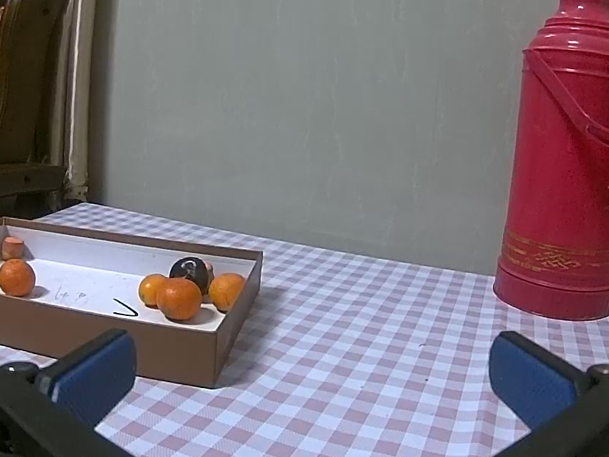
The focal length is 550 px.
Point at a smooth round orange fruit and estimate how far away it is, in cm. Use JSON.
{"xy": [178, 298], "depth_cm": 47.7}
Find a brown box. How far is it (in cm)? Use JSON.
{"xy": [84, 269], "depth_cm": 58.5}
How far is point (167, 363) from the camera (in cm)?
37.8
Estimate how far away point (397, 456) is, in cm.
31.4
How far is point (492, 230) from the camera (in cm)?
72.4
